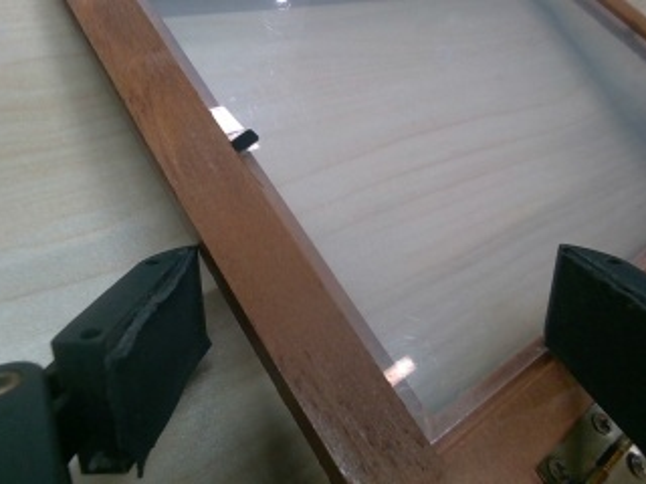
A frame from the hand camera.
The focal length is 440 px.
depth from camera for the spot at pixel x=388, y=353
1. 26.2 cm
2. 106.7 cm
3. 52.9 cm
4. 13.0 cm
4.
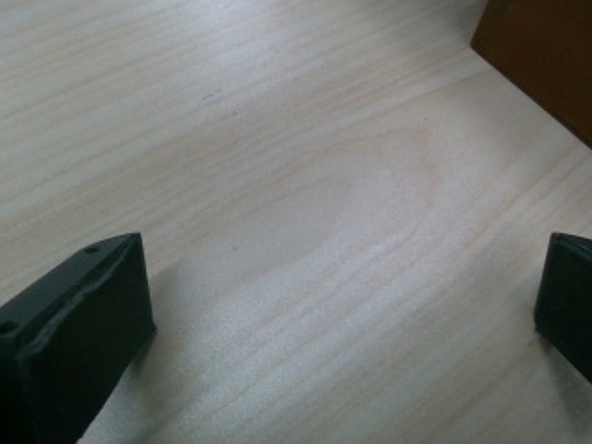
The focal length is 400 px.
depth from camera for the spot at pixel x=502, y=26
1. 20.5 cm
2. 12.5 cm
2.
